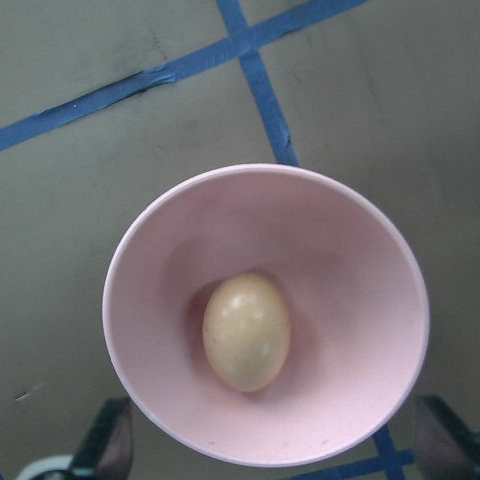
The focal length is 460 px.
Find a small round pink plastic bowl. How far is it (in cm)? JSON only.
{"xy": [287, 224], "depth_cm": 22.7}
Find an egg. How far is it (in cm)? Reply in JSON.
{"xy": [247, 322], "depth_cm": 21.4}
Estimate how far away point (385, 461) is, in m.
0.263
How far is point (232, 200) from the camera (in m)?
0.211
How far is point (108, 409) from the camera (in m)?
0.137
